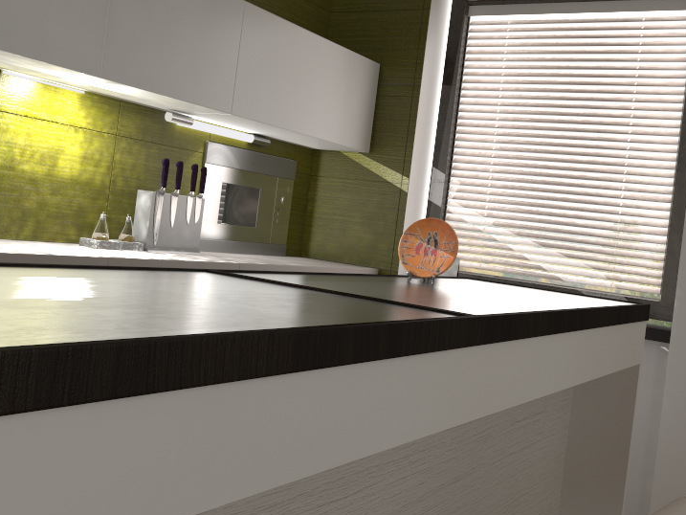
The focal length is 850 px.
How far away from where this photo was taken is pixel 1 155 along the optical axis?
2737 millimetres

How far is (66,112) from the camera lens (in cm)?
293

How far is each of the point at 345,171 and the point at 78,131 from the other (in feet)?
4.94

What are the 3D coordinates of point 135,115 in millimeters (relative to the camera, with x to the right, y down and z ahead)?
(-791, -541, 3208)

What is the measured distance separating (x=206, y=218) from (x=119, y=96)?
2.46 ft

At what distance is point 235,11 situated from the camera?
3115 millimetres

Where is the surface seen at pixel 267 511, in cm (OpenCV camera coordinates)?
(-12, 42, 141)

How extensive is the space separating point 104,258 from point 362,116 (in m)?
1.76

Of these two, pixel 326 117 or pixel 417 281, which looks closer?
pixel 417 281

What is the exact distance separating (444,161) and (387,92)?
428 millimetres

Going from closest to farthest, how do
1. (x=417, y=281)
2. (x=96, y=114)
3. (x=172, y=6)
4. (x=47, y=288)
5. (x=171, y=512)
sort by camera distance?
(x=171, y=512), (x=47, y=288), (x=417, y=281), (x=172, y=6), (x=96, y=114)

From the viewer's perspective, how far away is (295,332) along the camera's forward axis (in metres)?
1.04

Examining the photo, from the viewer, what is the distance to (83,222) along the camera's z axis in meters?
3.06

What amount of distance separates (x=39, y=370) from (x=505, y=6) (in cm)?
361

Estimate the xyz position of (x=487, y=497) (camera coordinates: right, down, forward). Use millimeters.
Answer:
(387, 641, 2303)

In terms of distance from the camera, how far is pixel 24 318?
2.93 feet

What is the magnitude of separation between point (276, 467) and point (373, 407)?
0.24 meters

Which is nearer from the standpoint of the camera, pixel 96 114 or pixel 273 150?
pixel 96 114

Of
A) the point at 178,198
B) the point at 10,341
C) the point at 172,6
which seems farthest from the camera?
the point at 178,198

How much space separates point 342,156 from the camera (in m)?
4.17

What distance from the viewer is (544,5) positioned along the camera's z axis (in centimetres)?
384

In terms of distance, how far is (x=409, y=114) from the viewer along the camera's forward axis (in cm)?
399

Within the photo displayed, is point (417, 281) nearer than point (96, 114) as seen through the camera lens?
Yes
